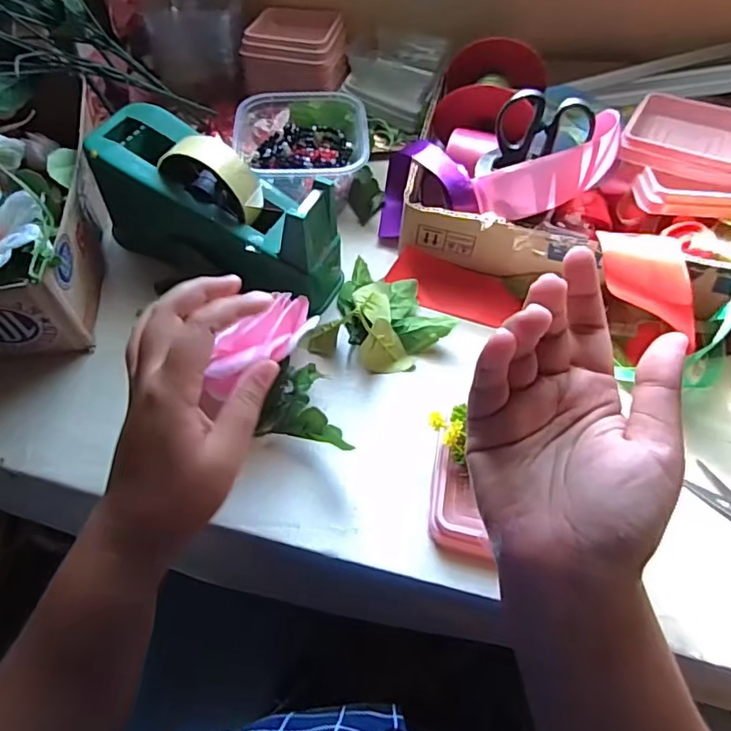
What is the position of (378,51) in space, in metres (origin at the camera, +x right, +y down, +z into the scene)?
(0.011, -0.341, 0.573)

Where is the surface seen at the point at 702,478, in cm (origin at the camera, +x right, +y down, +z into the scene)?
(21.7, 7.2, 39.0)

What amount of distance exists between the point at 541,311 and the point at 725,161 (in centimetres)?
33.8

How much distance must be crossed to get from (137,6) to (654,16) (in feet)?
1.67

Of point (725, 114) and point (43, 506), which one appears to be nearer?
point (43, 506)

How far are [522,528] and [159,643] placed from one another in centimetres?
29.9

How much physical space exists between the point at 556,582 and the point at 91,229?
42.3 cm

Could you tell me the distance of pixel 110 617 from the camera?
278 millimetres

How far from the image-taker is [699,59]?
53.7 centimetres

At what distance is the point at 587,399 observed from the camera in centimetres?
26.7

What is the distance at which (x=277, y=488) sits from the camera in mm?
373

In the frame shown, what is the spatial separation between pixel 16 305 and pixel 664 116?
21.58 inches

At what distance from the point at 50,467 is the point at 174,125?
27.7cm

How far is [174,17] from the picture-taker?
55.1cm

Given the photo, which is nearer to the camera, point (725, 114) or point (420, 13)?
point (725, 114)

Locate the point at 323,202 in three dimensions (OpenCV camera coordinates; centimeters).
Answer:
(-3.2, -11.7, 38.1)

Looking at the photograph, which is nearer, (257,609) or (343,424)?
(343,424)

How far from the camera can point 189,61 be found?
0.57 meters

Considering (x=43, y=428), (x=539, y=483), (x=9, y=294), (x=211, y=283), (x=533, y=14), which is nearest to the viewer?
(x=539, y=483)

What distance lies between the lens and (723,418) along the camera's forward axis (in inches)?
16.29

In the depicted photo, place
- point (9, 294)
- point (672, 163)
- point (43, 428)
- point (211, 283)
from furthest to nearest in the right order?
point (672, 163)
point (43, 428)
point (9, 294)
point (211, 283)

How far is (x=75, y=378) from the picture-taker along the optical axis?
0.40m

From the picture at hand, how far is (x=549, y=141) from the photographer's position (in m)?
0.41
